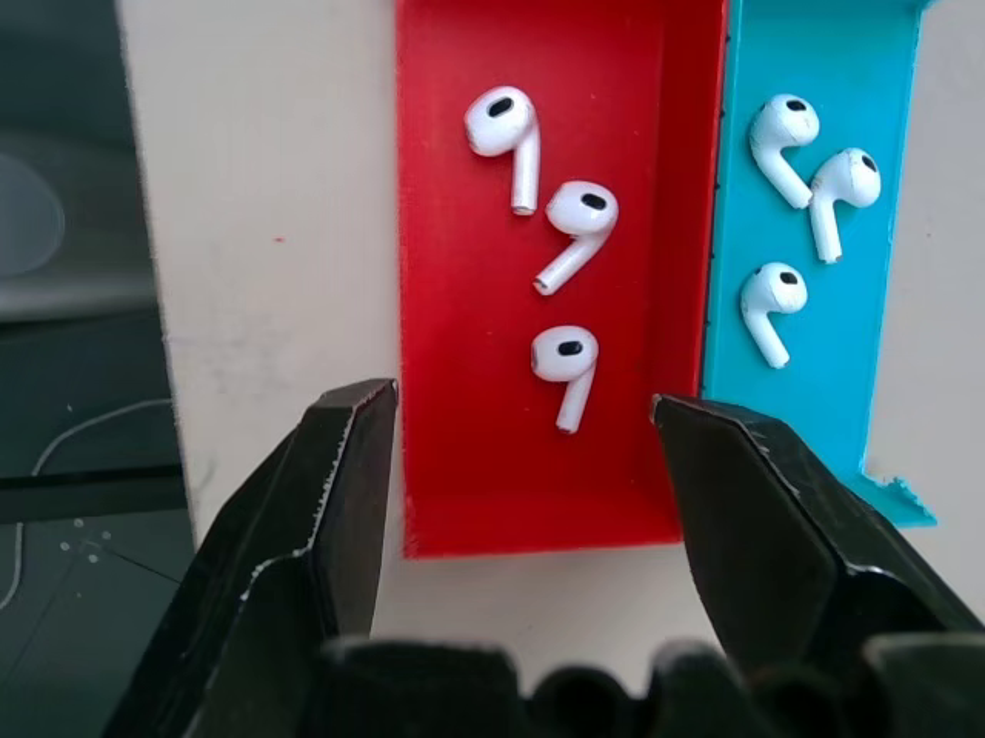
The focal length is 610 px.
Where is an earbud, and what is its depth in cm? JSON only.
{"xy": [565, 349], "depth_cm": 16.8}
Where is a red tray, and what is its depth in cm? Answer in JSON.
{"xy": [621, 76], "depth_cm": 16.4}
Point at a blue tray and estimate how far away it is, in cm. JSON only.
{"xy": [842, 54], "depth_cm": 17.1}
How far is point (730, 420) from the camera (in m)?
0.081
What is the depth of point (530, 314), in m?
0.173
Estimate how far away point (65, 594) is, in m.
0.855
